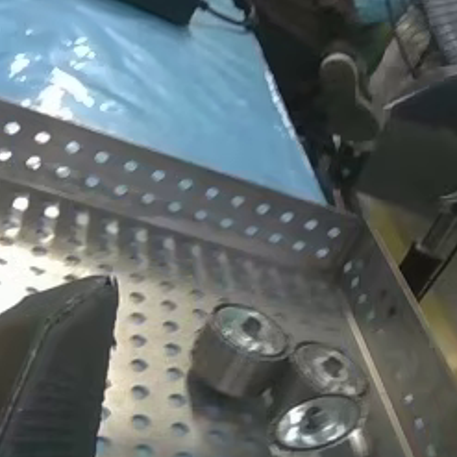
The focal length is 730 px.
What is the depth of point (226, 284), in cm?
36.7
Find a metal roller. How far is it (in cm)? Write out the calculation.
Position in the image: (241, 348)
Endpoints: (200, 332), (280, 371)
Size in pixels = √((280 − 200)² + (371 − 332)²) = 89 px
Physical size ≈ 3.6 cm
Distance = focal length × physical size ÷ size in pixels = 730 × 3.6 ÷ 89 = 29.5 cm
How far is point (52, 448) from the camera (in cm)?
7.6
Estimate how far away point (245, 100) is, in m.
0.627
